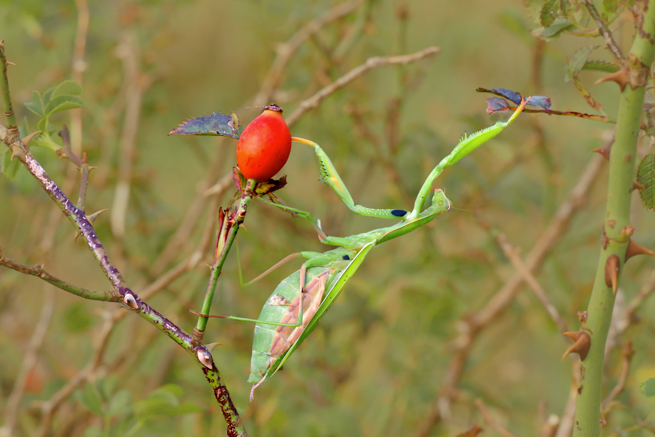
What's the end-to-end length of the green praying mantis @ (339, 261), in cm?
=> 10 centimetres
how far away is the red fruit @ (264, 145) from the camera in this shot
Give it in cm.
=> 14 centimetres
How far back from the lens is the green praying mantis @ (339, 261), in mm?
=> 184 millimetres
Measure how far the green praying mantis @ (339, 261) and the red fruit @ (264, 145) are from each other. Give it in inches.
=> 2 inches
